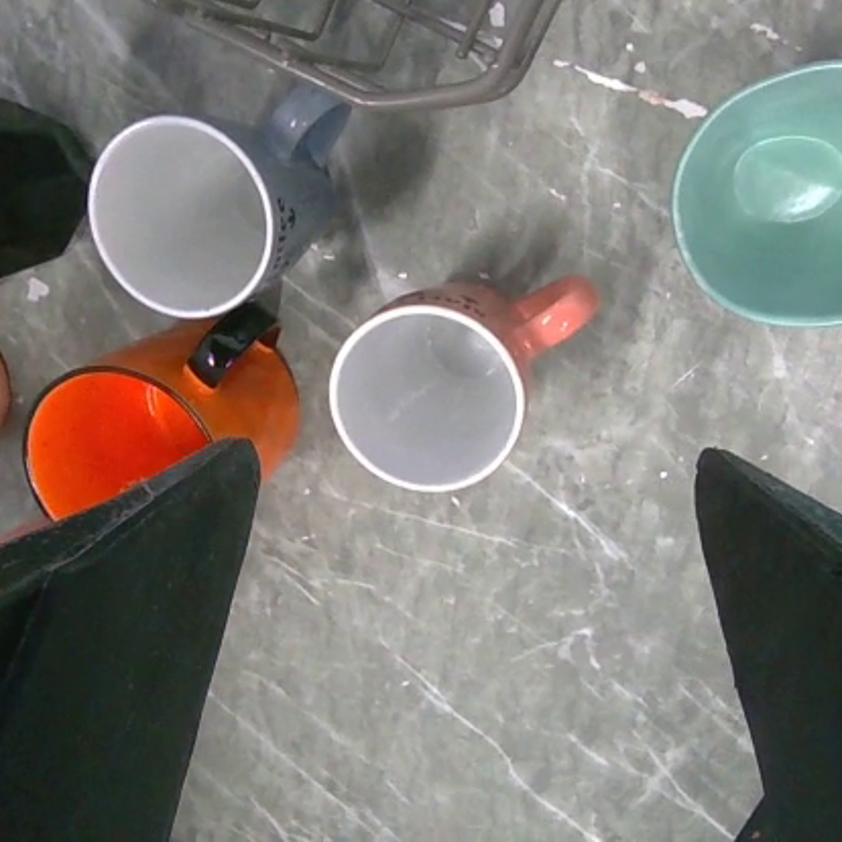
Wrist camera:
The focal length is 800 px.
If the arms must not cross, with one working from the image's left and the other from its right, which object goes to the right arm, the mint green mug or the grey-blue cup?
A. the grey-blue cup
B. the mint green mug
=> B
Sweeping a vertical line from the image's left edge toward its right, would it reach the mint green mug before the grey-blue cup?
A. yes
B. no
=> B
